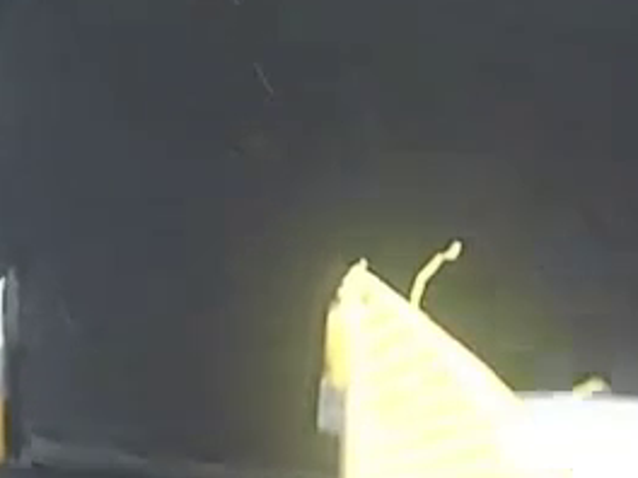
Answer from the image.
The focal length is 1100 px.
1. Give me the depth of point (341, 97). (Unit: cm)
27.5 cm
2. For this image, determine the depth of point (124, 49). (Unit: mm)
263 mm
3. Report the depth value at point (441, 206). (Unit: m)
0.267 m
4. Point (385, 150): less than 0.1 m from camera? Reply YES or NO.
NO
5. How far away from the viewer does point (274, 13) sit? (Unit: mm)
283 mm
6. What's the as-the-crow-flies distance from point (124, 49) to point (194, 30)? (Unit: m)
0.020 m
